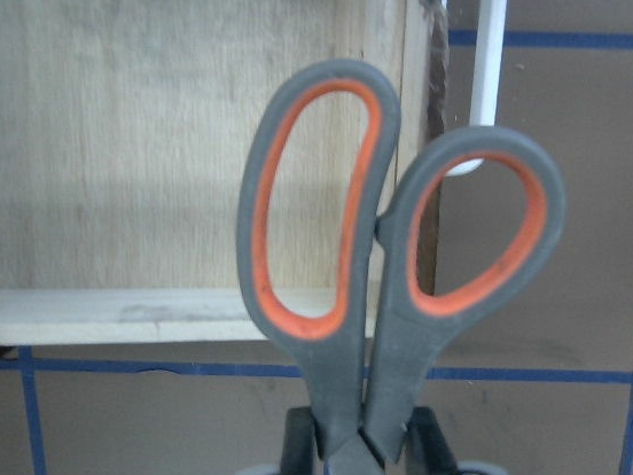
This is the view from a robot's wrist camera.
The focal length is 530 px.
measured depth of pixel 361,371: 0.14 meters.
pixel 306,420 z-depth: 0.15 meters.
pixel 490,153 camera depth: 0.14 meters.
far object pixel 596,233 vs pixel 228,48: Pixel 596,233.
d(pixel 596,233, pixel 228,48): 0.29 meters.
spatial distance pixel 428,69 to pixel 123,85: 0.14 meters.
